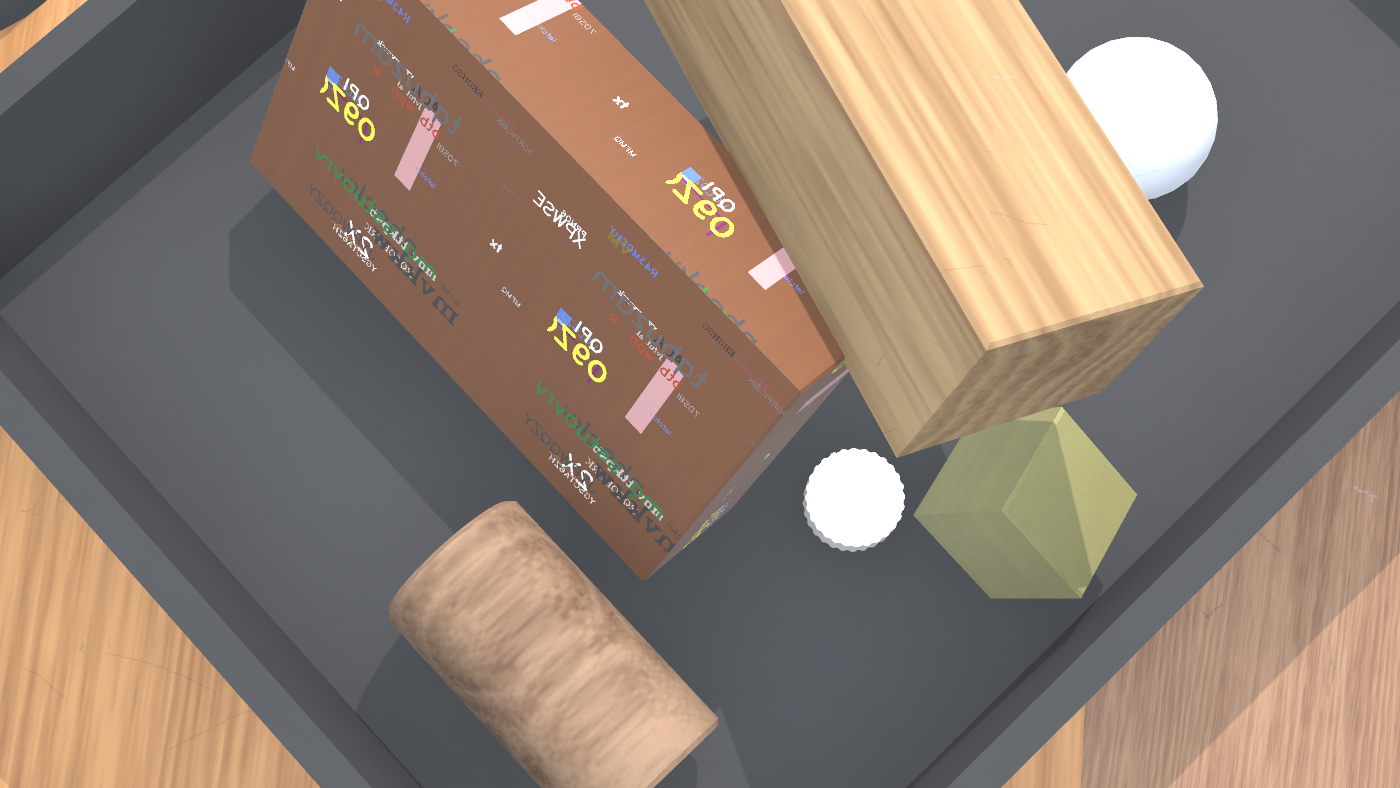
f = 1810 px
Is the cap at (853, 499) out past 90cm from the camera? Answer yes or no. no
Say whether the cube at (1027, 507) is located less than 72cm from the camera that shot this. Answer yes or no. yes
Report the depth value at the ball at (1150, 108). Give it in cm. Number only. 48.8
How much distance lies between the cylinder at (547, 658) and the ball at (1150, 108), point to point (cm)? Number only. 21.7
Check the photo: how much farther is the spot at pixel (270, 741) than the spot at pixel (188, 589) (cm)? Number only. 6.7
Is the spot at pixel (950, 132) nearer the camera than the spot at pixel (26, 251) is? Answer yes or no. yes
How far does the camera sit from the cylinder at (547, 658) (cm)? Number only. 45.9
